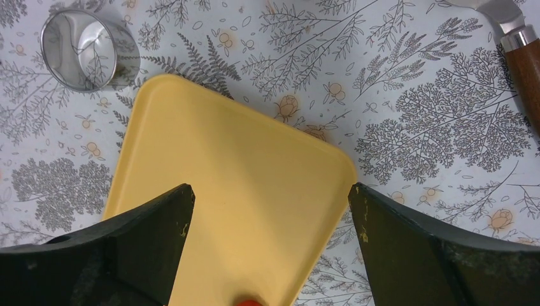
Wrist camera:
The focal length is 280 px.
Do I correct left or right to get aligned with the slim handle seen at column 520, row 41?
Right

Is the yellow tray seen at column 270, row 178 less than 20 centimeters from where the fingers end?
Yes

Tell me how much farther the gripper must advance to line up with the slim handle seen at column 520, row 41. In cm, please.
11.5 centimeters

